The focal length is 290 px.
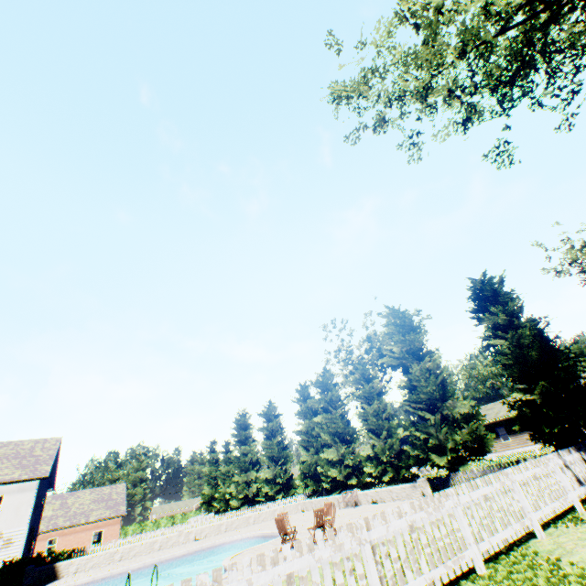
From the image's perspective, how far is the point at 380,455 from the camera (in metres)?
22.6

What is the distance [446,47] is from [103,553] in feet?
109

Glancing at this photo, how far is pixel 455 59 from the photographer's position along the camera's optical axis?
10445 mm

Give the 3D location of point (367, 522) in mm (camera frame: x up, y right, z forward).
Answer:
(-4000, 1301, 5109)

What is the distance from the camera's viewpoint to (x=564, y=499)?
8.20m

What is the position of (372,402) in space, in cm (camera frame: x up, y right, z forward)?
(-956, 692, 2561)

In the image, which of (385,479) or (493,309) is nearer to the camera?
(493,309)

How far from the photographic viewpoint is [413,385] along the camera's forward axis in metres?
22.2

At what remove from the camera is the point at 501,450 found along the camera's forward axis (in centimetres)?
3516

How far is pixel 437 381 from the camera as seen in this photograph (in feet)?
70.5

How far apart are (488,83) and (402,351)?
17.3 m

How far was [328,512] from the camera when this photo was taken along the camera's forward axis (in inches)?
549

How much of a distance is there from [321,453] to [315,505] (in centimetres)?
415

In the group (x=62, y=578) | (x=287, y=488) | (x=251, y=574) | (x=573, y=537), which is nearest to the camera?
(x=251, y=574)

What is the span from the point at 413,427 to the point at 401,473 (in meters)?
4.15

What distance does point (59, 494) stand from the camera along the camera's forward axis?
143 ft

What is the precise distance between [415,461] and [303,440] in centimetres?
1319

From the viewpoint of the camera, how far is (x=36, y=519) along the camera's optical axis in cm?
2794

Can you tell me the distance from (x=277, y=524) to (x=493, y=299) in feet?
60.7

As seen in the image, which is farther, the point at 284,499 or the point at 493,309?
the point at 284,499

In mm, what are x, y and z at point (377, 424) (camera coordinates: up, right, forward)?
(-10826, 6978, 24141)

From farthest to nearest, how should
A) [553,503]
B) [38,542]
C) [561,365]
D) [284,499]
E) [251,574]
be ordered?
[38,542], [284,499], [561,365], [553,503], [251,574]

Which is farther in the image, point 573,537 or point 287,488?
point 287,488
